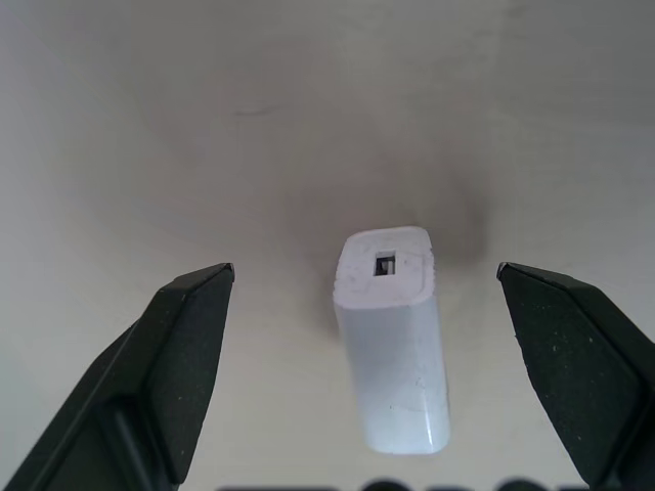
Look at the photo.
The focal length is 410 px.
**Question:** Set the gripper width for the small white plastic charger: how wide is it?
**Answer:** The real width of the small white plastic charger is roughly 2.3 centimeters.

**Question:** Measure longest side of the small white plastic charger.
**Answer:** The estimate for the length of the small white plastic charger is 6.5 centimeters.

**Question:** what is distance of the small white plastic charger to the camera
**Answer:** The depth of the small white plastic charger is 9.5 centimeters.

